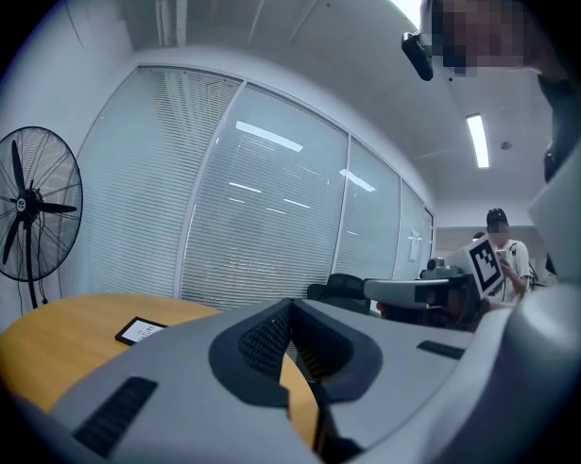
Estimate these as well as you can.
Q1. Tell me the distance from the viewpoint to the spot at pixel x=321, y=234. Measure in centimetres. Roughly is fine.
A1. 109

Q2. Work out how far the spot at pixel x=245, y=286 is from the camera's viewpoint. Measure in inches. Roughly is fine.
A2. 34

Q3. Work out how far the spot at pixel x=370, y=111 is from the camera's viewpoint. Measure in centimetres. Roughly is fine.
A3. 144

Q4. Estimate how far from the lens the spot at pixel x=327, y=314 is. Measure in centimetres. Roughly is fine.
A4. 8

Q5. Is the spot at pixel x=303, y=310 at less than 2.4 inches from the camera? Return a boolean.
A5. False

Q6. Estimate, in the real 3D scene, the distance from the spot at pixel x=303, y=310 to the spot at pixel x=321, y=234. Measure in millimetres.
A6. 1029

